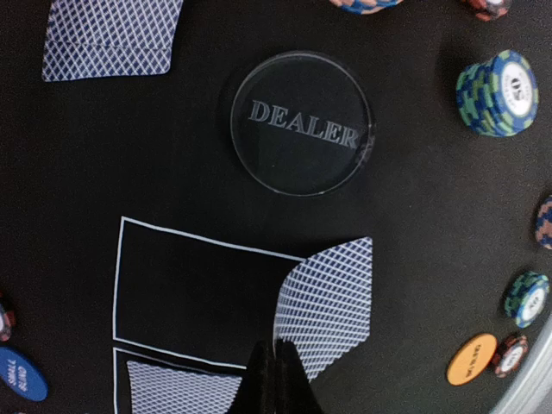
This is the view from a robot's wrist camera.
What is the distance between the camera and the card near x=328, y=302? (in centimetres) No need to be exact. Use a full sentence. The card near x=328, y=302 appears at a camera distance of 13 cm.
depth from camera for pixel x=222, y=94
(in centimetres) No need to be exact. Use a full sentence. Along the camera's viewing axis, pixel x=222, y=94 is 11 cm out.
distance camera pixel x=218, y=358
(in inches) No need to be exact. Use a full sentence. Seen from the camera, pixel x=218, y=358 lies at a depth of 5 in.
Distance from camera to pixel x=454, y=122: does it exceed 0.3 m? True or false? False.
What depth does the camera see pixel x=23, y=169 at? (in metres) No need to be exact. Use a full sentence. In camera coordinates, pixel x=23, y=169 has a depth of 0.11 m.
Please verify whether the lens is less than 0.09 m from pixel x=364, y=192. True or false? False.
